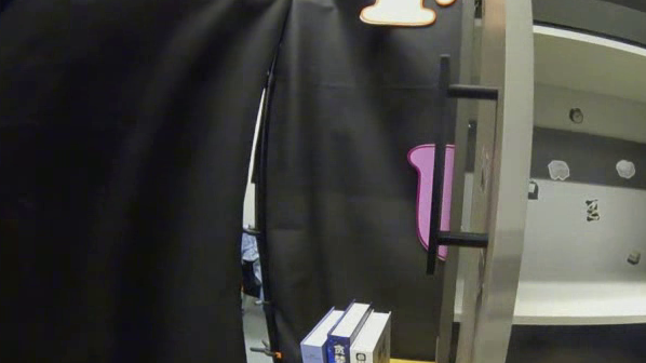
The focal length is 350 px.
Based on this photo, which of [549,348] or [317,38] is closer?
[549,348]

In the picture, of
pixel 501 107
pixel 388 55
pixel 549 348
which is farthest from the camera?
pixel 388 55

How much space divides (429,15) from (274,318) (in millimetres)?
900

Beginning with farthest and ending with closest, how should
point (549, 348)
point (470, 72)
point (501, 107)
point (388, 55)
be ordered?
point (388, 55) → point (549, 348) → point (470, 72) → point (501, 107)

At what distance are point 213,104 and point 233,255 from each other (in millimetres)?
362

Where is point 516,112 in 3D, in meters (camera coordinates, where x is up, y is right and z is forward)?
(0.040, 0.087, 0.141)

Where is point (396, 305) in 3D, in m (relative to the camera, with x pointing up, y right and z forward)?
(-0.326, 0.163, 0.742)

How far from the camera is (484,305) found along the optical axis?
15.2 cm

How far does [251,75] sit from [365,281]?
0.588 meters

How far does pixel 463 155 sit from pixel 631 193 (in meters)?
0.474

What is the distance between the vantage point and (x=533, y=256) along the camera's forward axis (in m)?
0.574

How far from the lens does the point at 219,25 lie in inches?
24.98

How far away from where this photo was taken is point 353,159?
0.760 m

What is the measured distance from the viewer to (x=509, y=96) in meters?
0.142

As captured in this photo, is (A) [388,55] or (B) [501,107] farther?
(A) [388,55]

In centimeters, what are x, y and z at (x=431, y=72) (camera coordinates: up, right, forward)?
(27.4, 21.6, 69.4)

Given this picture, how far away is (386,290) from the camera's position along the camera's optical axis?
743mm

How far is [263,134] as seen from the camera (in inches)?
31.03

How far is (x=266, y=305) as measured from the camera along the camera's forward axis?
0.796m

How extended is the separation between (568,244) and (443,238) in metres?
0.562

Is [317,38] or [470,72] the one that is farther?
[317,38]

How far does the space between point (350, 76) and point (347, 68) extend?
0.024 meters

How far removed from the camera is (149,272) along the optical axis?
0.587 metres
